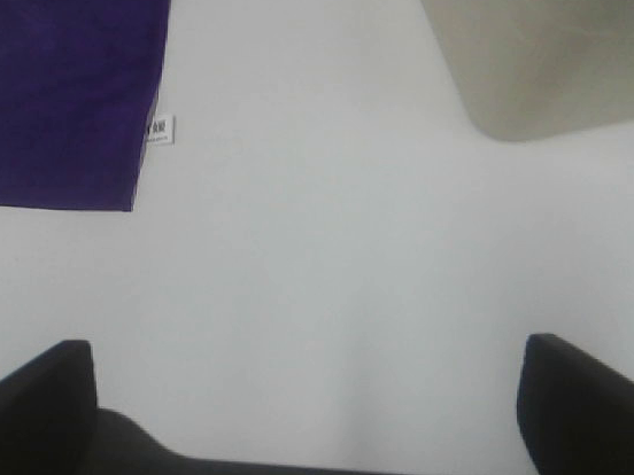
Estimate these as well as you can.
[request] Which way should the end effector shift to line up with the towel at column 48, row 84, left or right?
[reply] left
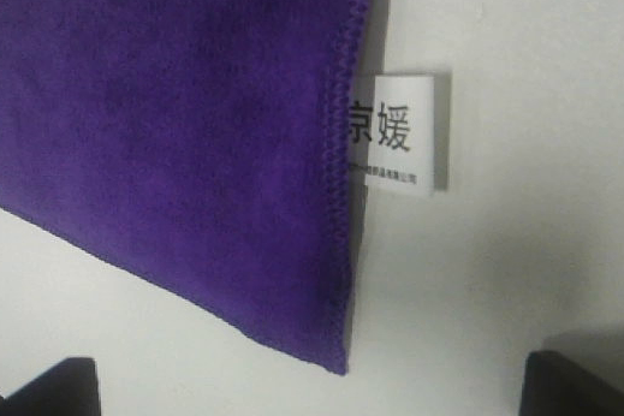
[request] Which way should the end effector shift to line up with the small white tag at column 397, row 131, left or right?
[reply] right
